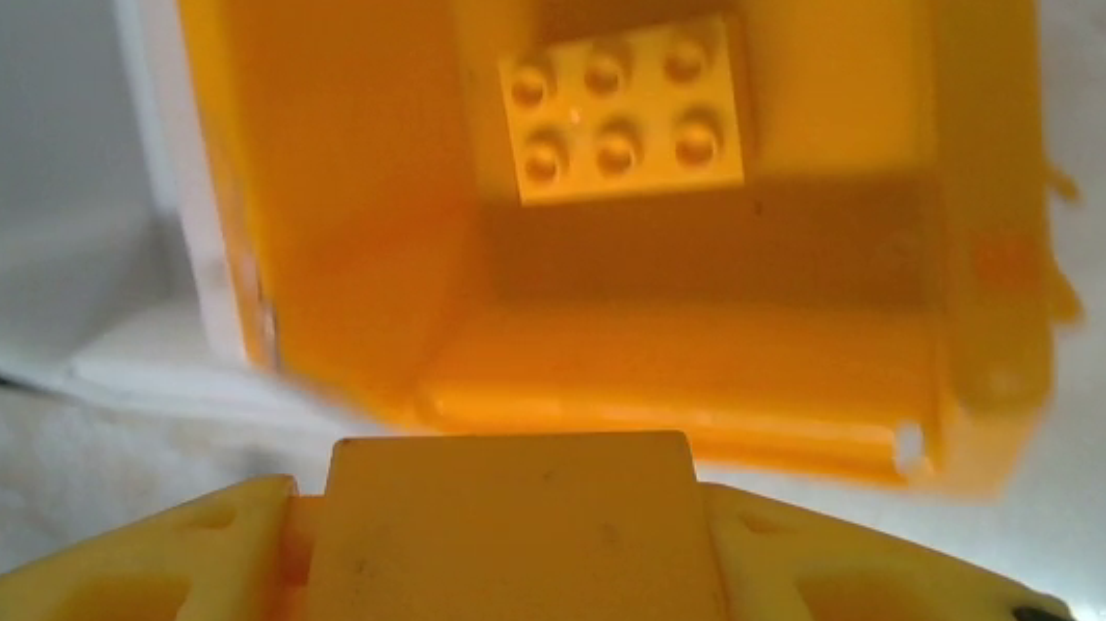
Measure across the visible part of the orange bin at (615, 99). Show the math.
True size ≈ 12.0 cm
Endpoints: (198, 99), (1038, 99)
Size in the image = 1038 - 198 = 840 px
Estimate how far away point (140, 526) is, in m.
0.079
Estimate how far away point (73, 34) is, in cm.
24.2
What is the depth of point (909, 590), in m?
0.069
